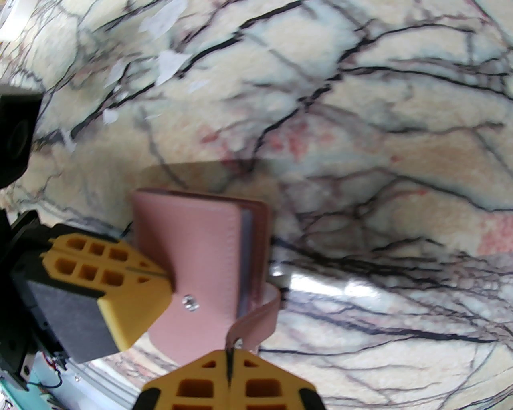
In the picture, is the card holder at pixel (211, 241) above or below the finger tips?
above
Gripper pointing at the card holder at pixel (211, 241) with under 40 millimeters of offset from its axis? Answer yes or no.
yes
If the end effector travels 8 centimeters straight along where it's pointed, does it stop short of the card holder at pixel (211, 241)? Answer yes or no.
no
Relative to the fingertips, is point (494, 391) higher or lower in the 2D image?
lower
